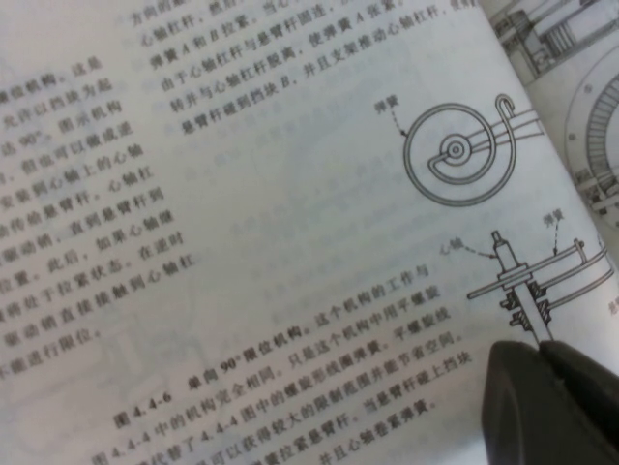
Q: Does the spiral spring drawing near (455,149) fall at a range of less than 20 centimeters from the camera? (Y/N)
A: Y
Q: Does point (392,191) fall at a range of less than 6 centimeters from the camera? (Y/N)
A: N
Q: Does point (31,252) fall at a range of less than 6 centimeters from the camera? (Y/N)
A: N
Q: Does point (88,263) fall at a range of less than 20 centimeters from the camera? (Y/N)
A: Y
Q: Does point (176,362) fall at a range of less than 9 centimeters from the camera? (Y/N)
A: N
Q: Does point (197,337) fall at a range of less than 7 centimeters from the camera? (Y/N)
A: N
